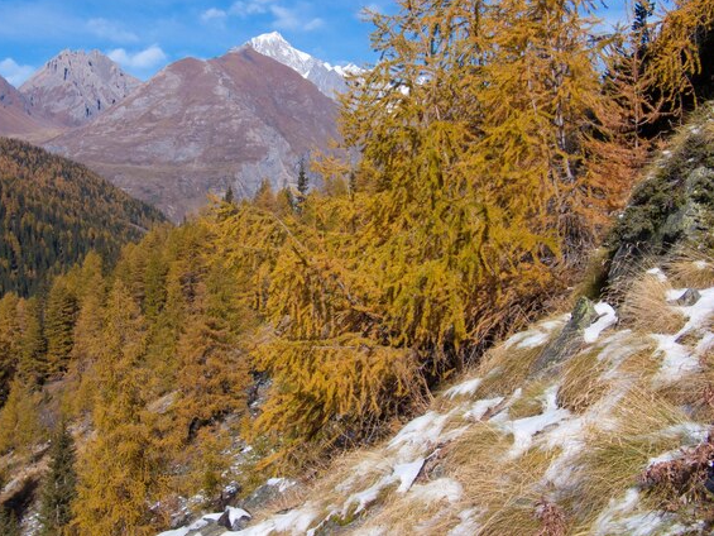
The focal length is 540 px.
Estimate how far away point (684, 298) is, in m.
3.971
